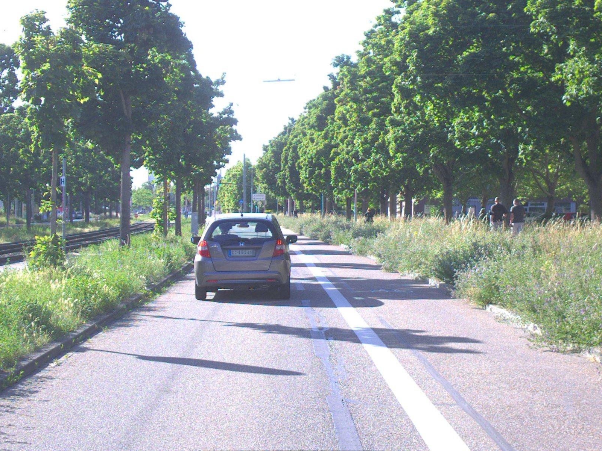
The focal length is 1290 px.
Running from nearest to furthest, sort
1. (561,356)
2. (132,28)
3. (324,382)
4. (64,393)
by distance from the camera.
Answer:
(64,393), (324,382), (561,356), (132,28)

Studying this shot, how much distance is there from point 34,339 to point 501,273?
8.27 meters

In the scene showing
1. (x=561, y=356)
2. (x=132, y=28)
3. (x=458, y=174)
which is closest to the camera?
(x=561, y=356)

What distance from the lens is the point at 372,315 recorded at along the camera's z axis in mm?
19062

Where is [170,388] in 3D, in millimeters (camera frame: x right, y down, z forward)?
(-1135, 1403, 11174)

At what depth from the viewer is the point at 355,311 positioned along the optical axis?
1985 cm

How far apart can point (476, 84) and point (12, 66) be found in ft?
128

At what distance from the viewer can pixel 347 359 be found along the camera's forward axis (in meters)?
13.4

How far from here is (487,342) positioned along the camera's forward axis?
1502 cm

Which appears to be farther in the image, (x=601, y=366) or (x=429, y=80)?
(x=429, y=80)

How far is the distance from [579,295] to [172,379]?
18.3 ft

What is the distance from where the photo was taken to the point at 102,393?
1086 centimetres

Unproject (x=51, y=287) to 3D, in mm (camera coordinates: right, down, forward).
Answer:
(-3588, 891, 18529)

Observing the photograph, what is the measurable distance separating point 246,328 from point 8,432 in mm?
8139

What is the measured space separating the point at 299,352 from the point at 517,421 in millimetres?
4766

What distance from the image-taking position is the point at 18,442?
27.9ft

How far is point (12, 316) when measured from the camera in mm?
13714

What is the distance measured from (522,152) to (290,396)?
152 feet

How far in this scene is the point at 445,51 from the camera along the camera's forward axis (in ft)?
137

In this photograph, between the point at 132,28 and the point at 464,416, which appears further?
the point at 132,28

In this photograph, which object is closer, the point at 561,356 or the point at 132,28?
the point at 561,356

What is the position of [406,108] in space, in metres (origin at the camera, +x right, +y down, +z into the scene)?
(4.70, -5.17, 57.20)

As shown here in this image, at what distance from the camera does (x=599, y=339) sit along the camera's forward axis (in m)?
13.2
